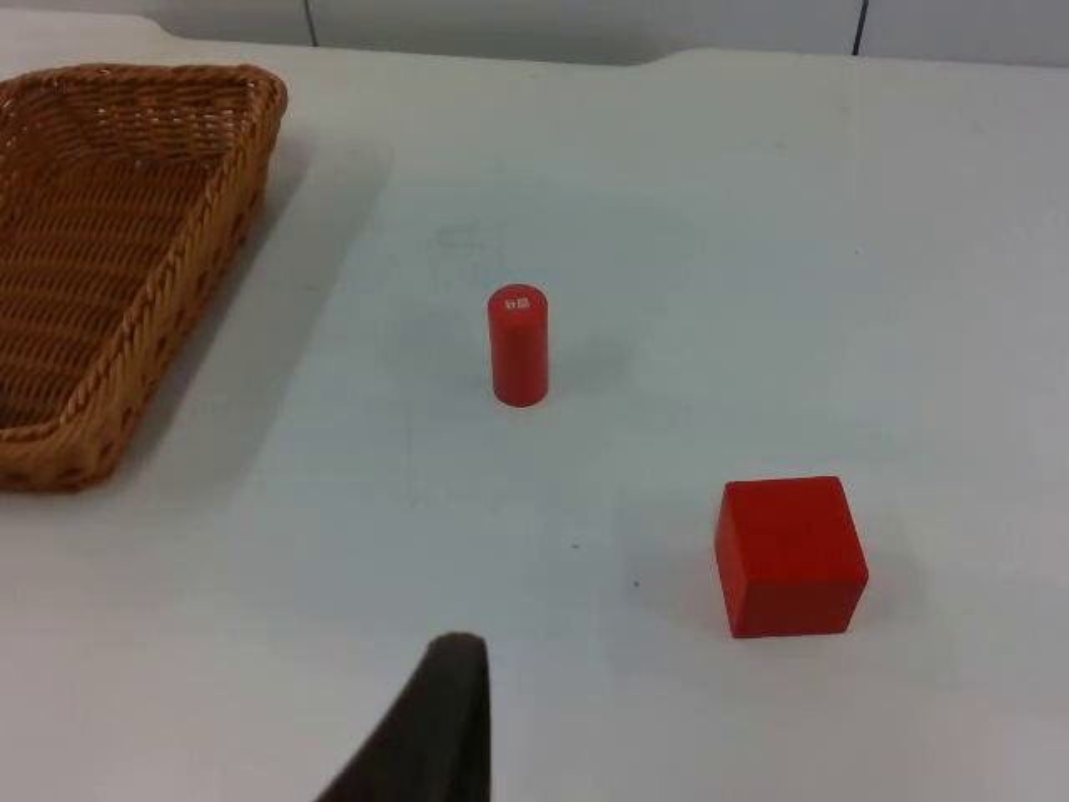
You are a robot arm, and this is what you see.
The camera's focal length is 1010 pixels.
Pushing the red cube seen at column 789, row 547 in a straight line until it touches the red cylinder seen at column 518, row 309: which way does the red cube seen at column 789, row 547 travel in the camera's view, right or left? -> Left.
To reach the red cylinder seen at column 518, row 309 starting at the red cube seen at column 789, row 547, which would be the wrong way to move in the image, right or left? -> Right.
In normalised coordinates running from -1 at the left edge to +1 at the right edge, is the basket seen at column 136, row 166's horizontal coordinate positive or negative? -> Negative.
